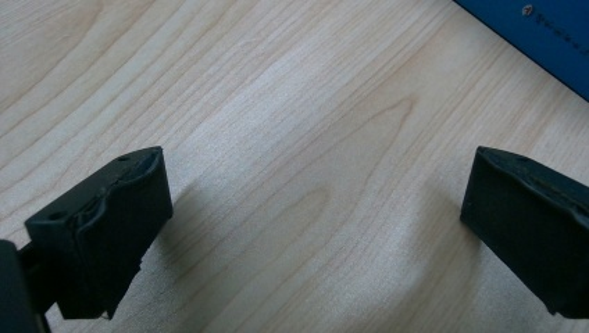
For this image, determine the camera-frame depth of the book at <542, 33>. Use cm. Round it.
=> approx. 11cm
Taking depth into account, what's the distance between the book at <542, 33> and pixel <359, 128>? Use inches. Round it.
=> approx. 3in
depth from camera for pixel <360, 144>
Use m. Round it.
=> approx. 0.11m
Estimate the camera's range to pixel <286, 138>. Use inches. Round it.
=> approx. 4in
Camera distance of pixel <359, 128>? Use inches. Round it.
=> approx. 4in
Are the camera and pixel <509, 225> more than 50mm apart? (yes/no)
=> yes
